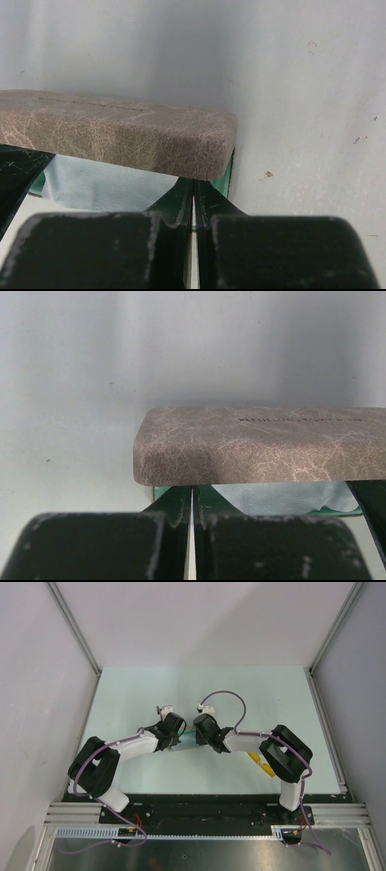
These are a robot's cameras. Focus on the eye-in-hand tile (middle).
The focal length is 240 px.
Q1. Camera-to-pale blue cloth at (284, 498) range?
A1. roughly 7.0 inches

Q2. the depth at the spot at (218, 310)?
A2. roughly 6.2 inches

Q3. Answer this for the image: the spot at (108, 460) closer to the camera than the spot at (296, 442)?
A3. no

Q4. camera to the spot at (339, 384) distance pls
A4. roughly 6.8 inches

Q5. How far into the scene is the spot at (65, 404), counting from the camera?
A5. roughly 6.3 inches

